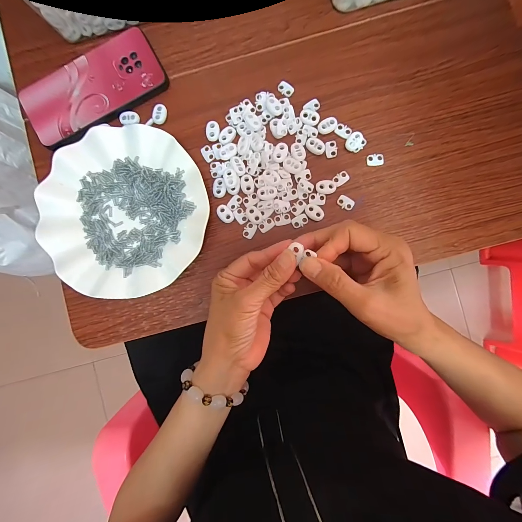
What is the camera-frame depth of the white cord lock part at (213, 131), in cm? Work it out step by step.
Edges: (212, 120), (212, 142)
Physical size across the view ≈ 2.5 cm
Size in pixels = 142 − 120 = 22 px
Focal length ≈ 250 px
Distance from the camera = focal length × physical size / size in pixels = 250 × 2.5 / 22 = 28.4 cm
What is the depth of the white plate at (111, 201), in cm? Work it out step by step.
Edges: (35, 203), (209, 203)
Physical size across the view ≈ 19.6 cm
Size in pixels = 209 − 35 = 174 px
Distance from the camera = focal length × physical size / size in pixels = 250 × 19.6 / 174 = 28.2 cm
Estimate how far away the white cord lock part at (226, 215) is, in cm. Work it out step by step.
Edges: (218, 205), (231, 222)
Physical size across the view ≈ 2.4 cm
Size in pixels = √((231 − 218)² + (222 − 205)²) = 21 px
Distance from the camera = focal length × physical size / size in pixels = 250 × 2.4 / 21 = 28.6 cm
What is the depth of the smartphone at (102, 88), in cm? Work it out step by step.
Edges: (31, 125), (155, 54)
Physical size across the view ≈ 16.8 cm
Size in pixels = √((155 − 31)² + (125 − 54)²) = 143 px
Distance from the camera = focal length × physical size / size in pixels = 250 × 16.8 / 143 = 29.4 cm
